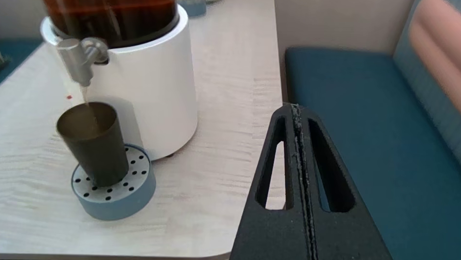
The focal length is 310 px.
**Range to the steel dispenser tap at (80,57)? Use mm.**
The camera is 371 mm from the steel dispenser tap at (80,57).

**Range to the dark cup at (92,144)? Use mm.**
The camera is 411 mm from the dark cup at (92,144).

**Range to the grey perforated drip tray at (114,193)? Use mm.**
The camera is 469 mm from the grey perforated drip tray at (114,193).

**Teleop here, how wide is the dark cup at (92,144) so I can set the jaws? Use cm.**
My estimate is 7.0 cm.

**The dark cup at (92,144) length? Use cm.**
Estimated 12.7 cm.

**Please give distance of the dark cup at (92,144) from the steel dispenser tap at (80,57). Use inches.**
About 4.5 in.

